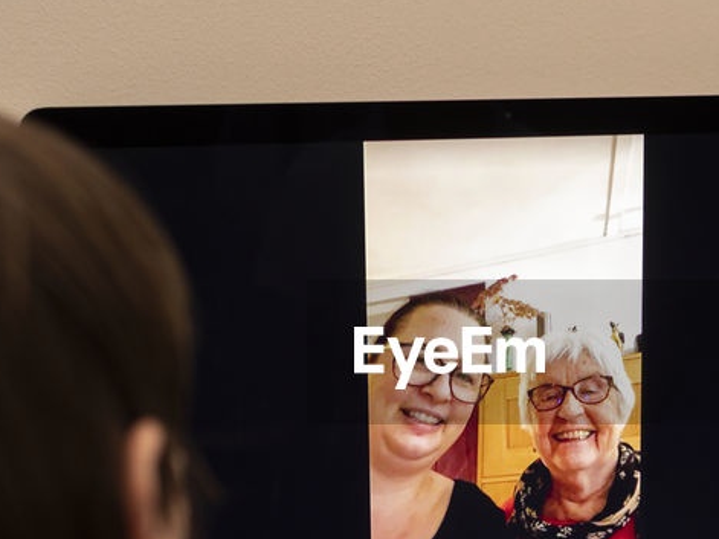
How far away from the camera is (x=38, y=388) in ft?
1.91

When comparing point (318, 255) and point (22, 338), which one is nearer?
point (22, 338)

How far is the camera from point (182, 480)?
673 millimetres

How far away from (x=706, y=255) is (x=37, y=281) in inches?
34.5

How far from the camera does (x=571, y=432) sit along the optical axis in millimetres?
1348

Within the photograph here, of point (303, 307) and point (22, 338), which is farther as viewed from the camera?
point (303, 307)

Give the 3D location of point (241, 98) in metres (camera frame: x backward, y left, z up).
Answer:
(-1.44, 0.10, 0.15)

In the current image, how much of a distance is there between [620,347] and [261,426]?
319mm

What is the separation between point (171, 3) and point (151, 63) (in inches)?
2.2

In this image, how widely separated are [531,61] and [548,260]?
0.28 meters

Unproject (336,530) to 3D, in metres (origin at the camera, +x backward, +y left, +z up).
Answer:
(-1.30, 0.02, -0.22)

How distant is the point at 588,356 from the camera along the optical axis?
134cm

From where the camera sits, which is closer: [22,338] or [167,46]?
[22,338]

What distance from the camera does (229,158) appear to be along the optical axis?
124 centimetres

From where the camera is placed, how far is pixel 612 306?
1339mm

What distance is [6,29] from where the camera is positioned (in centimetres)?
139

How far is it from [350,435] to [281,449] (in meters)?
0.06

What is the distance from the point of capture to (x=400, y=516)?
132 cm

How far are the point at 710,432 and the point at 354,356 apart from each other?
13.6 inches

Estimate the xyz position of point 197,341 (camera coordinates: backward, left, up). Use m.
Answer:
(-1.25, 0.12, -0.06)

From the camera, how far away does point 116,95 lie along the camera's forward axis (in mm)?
1418
